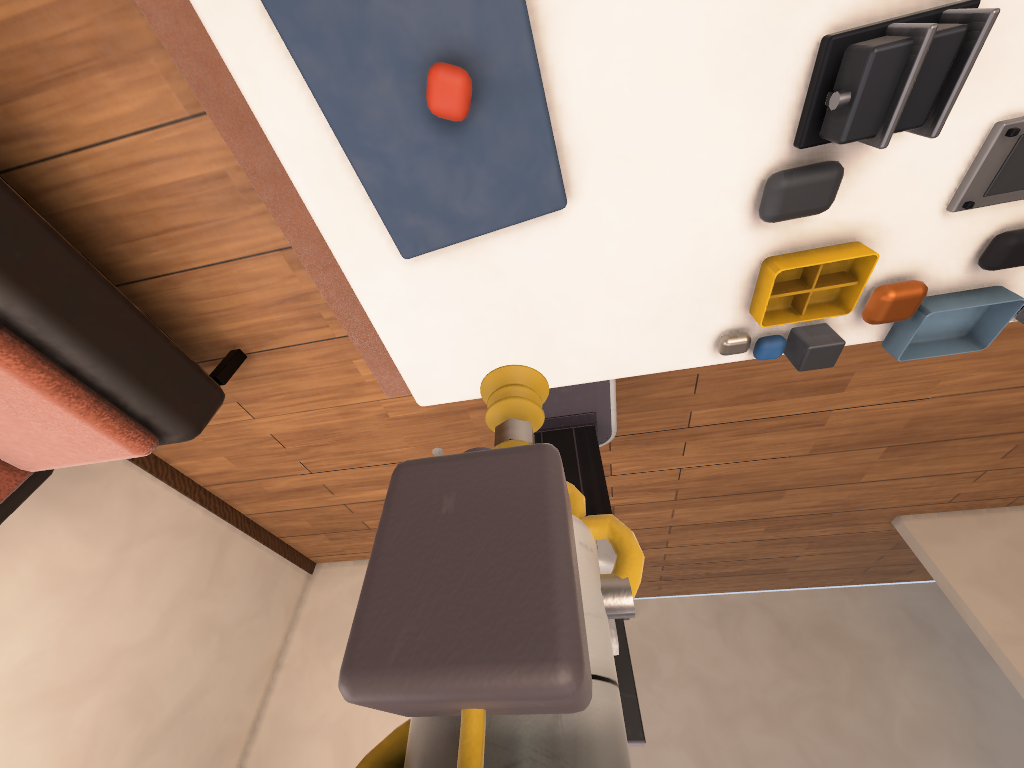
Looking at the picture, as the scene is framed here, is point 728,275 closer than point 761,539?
Yes

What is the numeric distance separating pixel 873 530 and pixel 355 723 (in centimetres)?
389.9

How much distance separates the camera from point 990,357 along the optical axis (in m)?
1.63

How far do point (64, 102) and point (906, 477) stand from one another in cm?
407.8

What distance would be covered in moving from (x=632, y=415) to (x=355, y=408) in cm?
139.9

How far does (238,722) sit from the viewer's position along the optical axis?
243.6 centimetres

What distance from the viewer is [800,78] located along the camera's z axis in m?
0.40

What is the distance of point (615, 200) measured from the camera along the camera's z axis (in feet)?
1.61

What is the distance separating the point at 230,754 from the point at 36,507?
193.5cm

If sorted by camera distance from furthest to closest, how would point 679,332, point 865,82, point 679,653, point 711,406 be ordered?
point 679,653, point 711,406, point 679,332, point 865,82

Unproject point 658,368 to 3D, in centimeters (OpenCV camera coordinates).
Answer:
(27.2, -2.9, 69.5)

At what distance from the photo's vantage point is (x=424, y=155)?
440 mm

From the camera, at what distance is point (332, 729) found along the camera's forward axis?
96.12 inches

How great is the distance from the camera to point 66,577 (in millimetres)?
1744

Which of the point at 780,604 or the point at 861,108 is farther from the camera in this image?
the point at 780,604

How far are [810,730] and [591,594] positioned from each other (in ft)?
15.51

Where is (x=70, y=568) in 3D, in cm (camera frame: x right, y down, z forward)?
(-207.5, 86.7, 176.1)

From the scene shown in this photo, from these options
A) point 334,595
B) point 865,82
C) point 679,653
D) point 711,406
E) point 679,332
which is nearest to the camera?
point 865,82

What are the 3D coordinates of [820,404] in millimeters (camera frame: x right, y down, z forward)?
(1518, 101, 1844)

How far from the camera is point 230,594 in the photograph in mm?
2508

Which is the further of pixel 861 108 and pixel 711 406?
pixel 711 406

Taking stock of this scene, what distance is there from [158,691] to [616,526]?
3.19m

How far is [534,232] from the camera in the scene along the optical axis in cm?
52.1
